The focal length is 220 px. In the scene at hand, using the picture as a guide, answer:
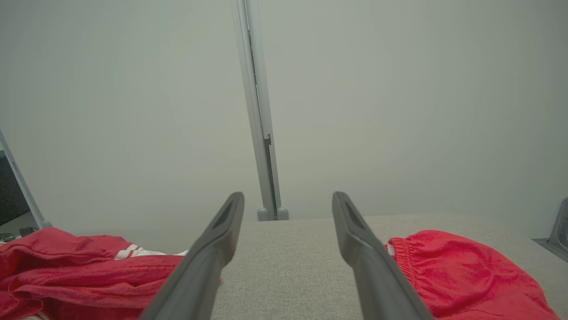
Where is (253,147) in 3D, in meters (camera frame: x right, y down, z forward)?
(-0.097, -0.098, 0.699)

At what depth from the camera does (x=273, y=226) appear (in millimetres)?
434

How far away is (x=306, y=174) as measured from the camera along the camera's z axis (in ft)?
2.324

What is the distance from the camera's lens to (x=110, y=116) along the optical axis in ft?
2.310

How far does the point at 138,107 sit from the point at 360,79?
2.237 feet

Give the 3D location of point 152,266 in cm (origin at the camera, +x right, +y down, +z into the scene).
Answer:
(-15.7, 10.6, 25.8)

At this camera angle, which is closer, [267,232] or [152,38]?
[267,232]

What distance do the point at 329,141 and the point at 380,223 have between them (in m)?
0.324

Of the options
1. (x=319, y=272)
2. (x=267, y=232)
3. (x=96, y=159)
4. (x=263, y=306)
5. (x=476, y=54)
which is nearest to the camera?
(x=263, y=306)

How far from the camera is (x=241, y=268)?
0.312 meters

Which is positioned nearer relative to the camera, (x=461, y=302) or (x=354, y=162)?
(x=461, y=302)

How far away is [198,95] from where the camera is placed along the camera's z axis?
66.0cm

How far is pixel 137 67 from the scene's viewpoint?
647mm

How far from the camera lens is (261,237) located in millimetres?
391

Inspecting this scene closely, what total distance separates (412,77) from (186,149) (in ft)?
2.312

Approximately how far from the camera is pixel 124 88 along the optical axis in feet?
2.202

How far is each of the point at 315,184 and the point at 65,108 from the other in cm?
87.5

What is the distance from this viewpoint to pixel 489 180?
636 millimetres

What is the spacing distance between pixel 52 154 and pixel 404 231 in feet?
3.753

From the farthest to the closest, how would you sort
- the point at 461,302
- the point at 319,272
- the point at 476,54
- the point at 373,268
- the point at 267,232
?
the point at 476,54
the point at 267,232
the point at 319,272
the point at 461,302
the point at 373,268

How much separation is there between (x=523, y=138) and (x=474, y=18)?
35.8cm

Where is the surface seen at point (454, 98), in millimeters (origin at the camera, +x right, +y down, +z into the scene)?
(462, -216, 578)

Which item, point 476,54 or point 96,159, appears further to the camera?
point 96,159
